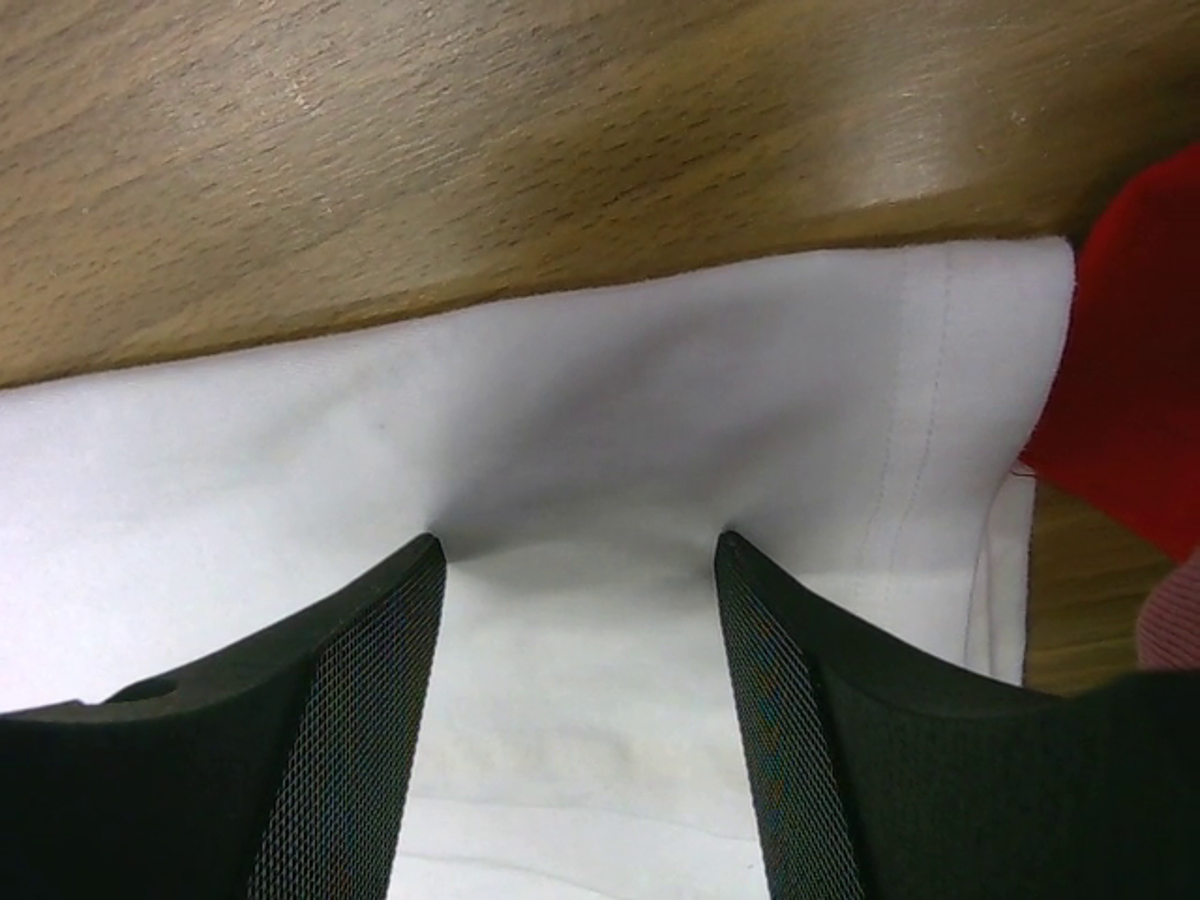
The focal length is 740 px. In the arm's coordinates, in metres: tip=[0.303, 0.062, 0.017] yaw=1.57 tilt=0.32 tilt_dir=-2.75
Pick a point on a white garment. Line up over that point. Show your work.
White garment: at (835, 404)
Spot straight below the gripper: (579, 534)
Offset right in the picture: about 0.047 m
Offset up in the picture: about 0.034 m
Picture right, in the arm's axes = (cos(yaw), sin(yaw)) = (cos(1.57), sin(1.57)) = (0.001, 1.000)
Picture up, in the arm's axes = (-sin(yaw), cos(yaw)) = (-1.000, 0.001)
Move = offset right * picture right + offset up * picture up = 0.047 * (0.001, 1.000) + 0.034 * (-1.000, 0.001) = (-0.034, 0.047) m
New position = tip + move = (0.303, 0.062) + (-0.034, 0.047) = (0.269, 0.109) m
Length of the move = sqrt((-0.034)^2 + 0.047^2) = 0.058 m
Lined up before the move (within 0.02 m)? 0.058 >= 0.02, so no
